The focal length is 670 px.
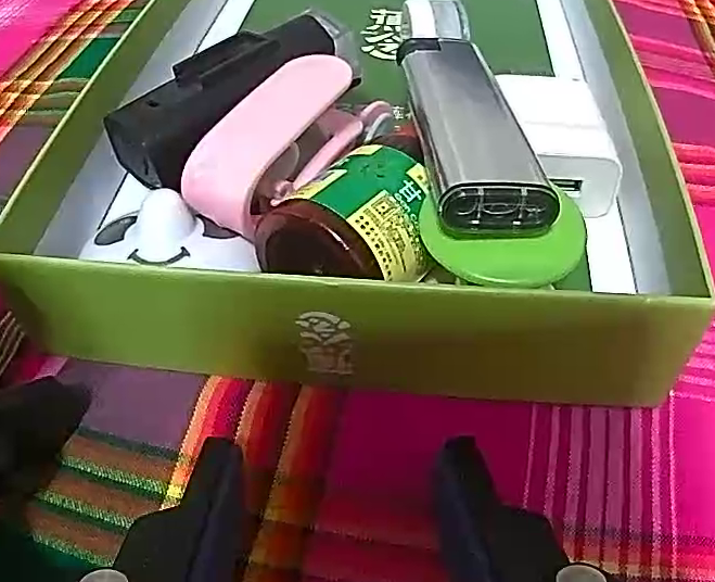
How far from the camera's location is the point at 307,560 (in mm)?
117

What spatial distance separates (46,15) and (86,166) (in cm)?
17.3

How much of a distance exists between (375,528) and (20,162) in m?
0.166

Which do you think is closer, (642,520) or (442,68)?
(642,520)

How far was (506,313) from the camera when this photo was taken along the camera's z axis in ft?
0.377

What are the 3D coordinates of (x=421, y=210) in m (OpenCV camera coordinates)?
(0.013, -0.016, 0.131)

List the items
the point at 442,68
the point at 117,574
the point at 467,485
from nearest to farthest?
the point at 117,574, the point at 467,485, the point at 442,68

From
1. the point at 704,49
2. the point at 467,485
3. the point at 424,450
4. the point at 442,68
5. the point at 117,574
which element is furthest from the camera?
the point at 704,49

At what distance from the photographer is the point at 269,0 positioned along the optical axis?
0.844ft

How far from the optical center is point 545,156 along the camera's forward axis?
158mm

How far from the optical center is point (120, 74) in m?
0.176

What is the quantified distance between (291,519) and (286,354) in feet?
0.107

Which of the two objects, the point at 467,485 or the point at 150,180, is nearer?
the point at 467,485

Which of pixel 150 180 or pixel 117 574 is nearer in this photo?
pixel 117 574

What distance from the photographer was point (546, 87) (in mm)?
178

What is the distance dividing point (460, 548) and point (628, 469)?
0.172ft

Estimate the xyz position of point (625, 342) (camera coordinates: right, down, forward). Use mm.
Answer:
(50, 10, 118)

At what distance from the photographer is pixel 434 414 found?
0.449ft

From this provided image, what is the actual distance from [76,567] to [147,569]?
0.046 metres

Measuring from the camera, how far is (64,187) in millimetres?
152

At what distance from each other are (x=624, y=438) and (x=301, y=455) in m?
0.068

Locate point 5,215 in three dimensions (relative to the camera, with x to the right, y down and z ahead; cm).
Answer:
(-7.6, -1.6, 13.0)

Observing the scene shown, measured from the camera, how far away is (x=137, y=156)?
15.2 cm
